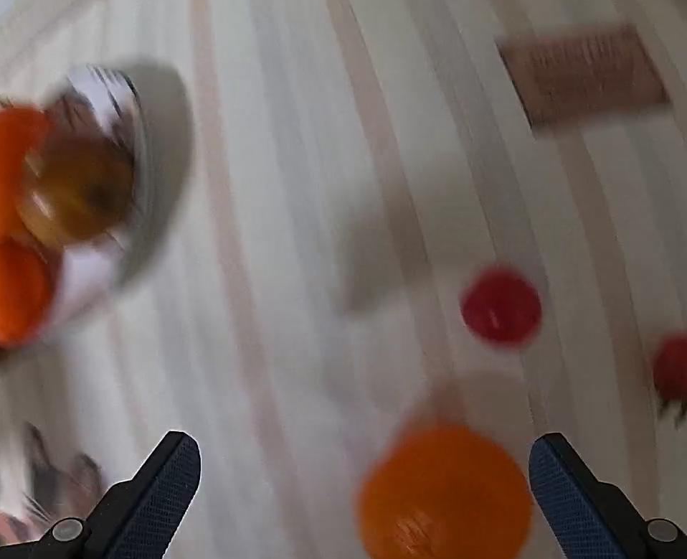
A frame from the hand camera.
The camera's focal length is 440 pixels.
**Question:** the depth at the surface at x=550, y=64?
**Answer:** 176 millimetres

**Question:** At what distance from the camera does the surface at x=274, y=305 appear?
**Answer:** 207 millimetres

**Question:** The surface at x=82, y=504 closer than the surface at x=358, y=68? Reply YES or NO.
**Answer:** NO

**Question:** I need the actual distance from the surface at x=123, y=166 to the surface at x=274, y=305, not the on-screen one.
**Answer:** 98 millimetres

**Question:** Which sits in front relative to the camera, the surface at x=178, y=138 or the surface at x=532, y=54?
**Answer:** The surface at x=532, y=54

